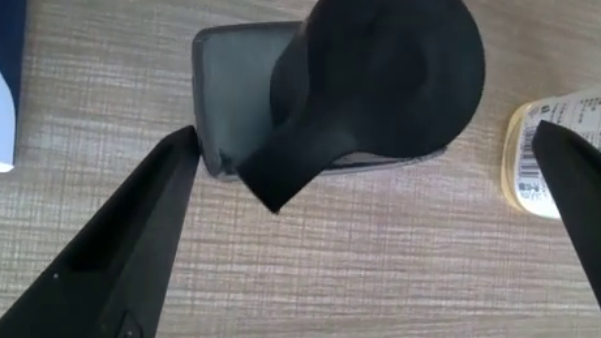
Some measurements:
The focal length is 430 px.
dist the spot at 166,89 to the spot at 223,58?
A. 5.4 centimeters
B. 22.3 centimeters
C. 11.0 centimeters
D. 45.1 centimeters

C.

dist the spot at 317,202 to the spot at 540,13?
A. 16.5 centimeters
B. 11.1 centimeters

A.

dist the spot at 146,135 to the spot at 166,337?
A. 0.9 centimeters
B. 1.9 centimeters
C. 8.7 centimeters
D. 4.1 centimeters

C.

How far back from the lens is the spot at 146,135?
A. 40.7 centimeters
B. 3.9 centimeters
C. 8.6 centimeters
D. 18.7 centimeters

D.

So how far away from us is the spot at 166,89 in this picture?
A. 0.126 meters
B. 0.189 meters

B.

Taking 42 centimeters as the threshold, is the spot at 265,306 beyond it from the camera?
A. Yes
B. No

B.

